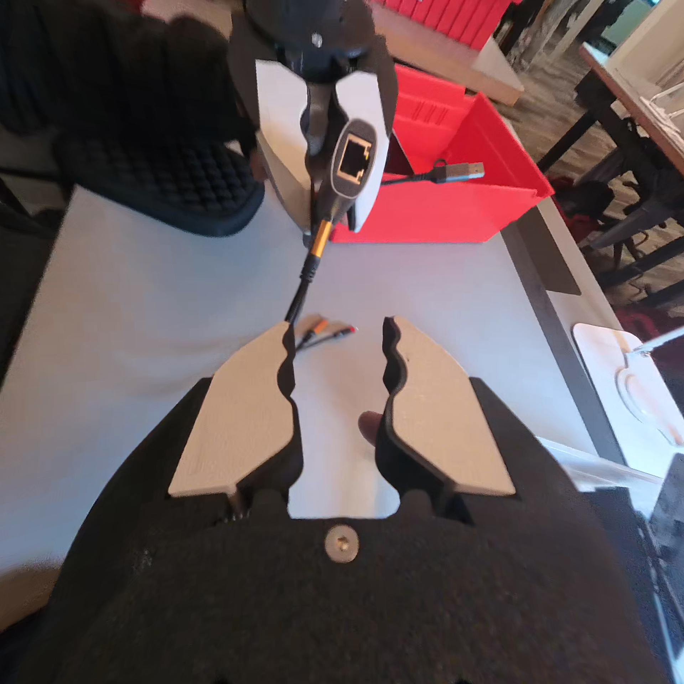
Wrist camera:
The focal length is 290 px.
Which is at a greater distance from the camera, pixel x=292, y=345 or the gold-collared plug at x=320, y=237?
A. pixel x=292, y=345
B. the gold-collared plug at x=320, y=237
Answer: B.
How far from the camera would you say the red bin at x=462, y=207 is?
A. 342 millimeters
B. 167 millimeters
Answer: A.
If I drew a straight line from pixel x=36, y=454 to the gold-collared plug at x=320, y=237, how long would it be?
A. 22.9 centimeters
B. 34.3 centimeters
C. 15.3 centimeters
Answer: A.
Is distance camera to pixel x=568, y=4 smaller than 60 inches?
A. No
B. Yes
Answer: A.
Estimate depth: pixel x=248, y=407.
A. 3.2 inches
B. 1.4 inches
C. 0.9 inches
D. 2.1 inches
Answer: A.
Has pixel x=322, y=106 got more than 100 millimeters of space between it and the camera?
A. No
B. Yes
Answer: B.
